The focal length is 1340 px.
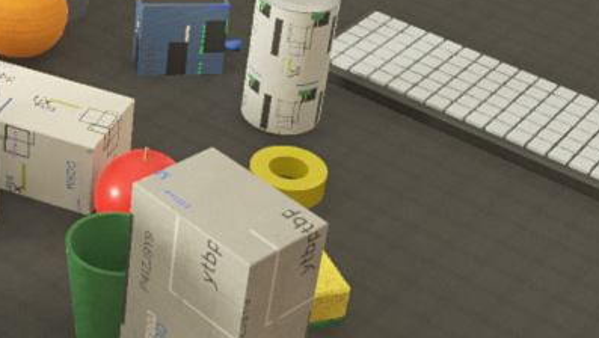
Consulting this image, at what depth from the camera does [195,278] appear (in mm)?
753

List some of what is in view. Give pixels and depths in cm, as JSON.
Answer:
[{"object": "box", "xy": [218, 293], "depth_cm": 74.3}, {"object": "can", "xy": [290, 53], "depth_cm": 106.3}]

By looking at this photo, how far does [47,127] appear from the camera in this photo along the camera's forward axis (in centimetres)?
96.5

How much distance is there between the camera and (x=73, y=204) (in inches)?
38.72

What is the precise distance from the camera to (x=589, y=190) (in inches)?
43.18

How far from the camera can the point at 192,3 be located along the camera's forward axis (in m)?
1.134

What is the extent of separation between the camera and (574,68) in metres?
1.278

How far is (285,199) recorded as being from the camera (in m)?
0.770
